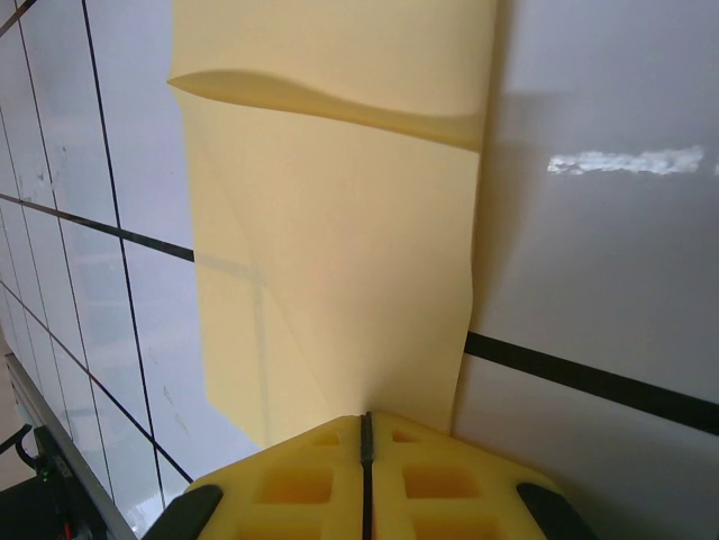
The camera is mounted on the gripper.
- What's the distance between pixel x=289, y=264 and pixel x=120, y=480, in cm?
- 25.3 centimetres.
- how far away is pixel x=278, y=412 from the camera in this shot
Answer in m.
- 0.122 metres.
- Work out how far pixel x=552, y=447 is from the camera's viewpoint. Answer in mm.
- 68 millimetres.
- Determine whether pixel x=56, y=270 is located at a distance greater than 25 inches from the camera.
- No.
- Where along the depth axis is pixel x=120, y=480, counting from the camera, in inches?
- 10.8 inches.
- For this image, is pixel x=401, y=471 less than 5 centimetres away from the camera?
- No.
